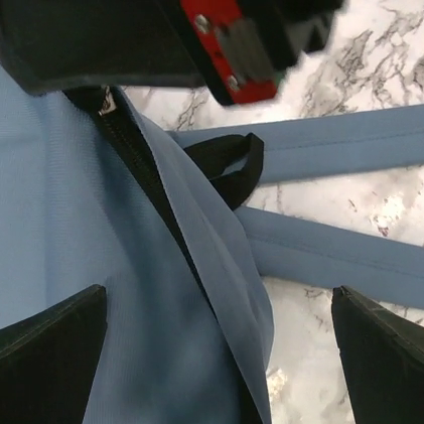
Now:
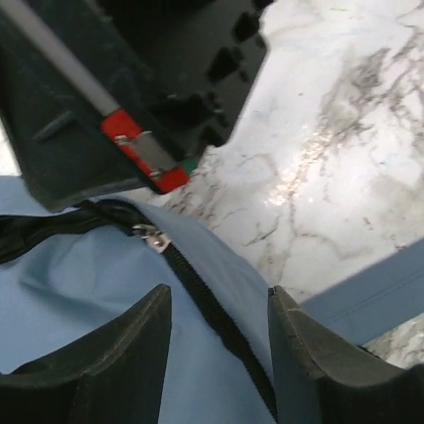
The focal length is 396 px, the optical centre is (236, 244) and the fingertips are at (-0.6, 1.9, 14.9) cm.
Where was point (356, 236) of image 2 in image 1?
[342, 217]
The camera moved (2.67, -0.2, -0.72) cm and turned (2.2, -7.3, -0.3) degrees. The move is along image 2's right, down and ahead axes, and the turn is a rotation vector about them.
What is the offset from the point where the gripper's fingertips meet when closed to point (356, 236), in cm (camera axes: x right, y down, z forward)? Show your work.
Same point in image 1: (342, 217)
Lens distortion: small
With the camera's turn undone = (342, 217) rotated by (-2.2, 7.3, 0.3) degrees = (398, 232)
Shift in x = 398 - 356 = 42 px
Pixels from centre = 398 - 236 = 162 px
Depth = (focal length * move right - pixels from centre * move ahead) / shift = (396 * 2.67 - 162 * (-0.72)) / 42 = (1057.32 - (-116.64)) / 42 = 1173.96 / 42 = 28.0 cm
Right of the camera = (x - centre x) * depth / focal length = (356 - 236) * 28.0 / 396 = 8.5 cm
Down from the camera = (y - centre y) * depth / focal length = (236 - 244) * 28.0 / 396 = -0.6 cm
From the fingertips = (right, down, depth) - fingertips = (8.5, -0.6, 28.0) - (-0.6, 1.9, 14.9) = (9.1, -2.5, 13.1) cm
Would closing now pinch that exact spot? no
